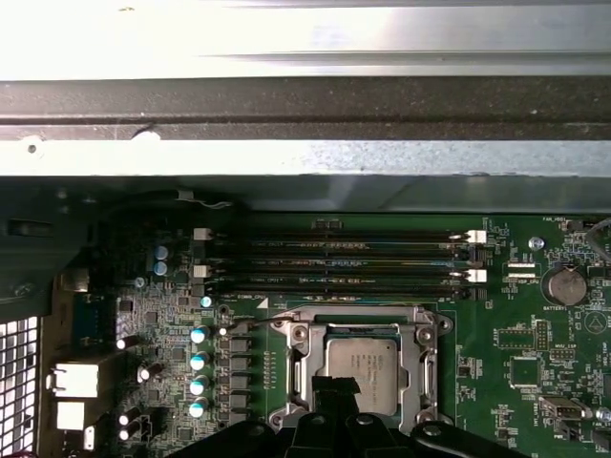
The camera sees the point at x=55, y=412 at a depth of 19.2 cm.
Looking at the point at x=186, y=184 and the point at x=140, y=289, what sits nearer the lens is the point at x=186, y=184.
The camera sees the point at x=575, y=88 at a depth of 6.8 cm.
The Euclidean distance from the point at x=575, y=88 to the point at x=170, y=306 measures 21.1 cm.
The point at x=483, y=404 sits 21.0 cm from the camera.
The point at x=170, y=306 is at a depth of 22.1 cm.
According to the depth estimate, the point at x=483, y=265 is 21.3 cm from the camera.
